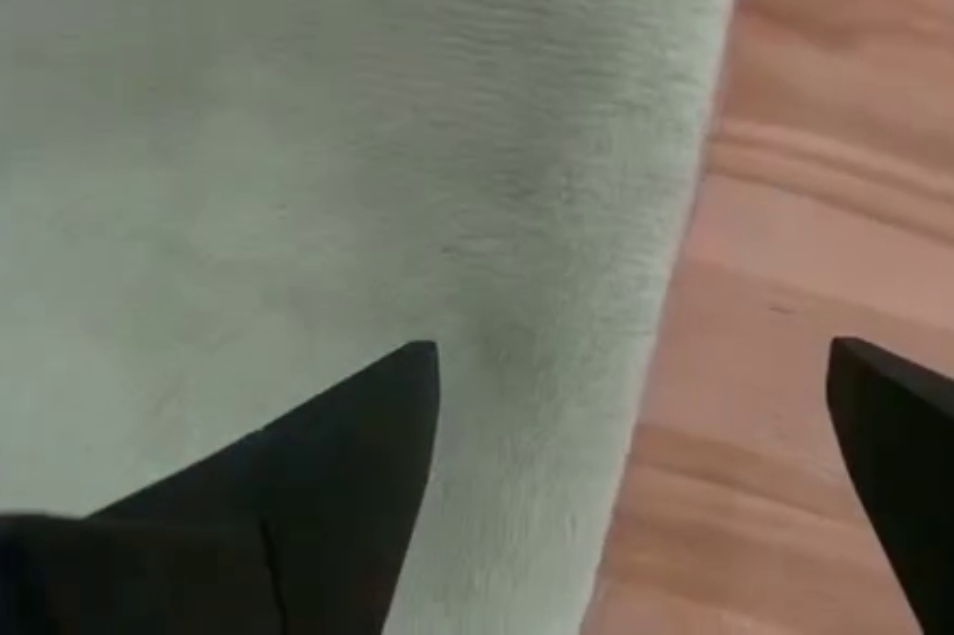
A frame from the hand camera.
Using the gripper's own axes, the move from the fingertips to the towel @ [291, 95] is 7.0 cm to the left, 3.5 cm up and 5.2 cm forward.
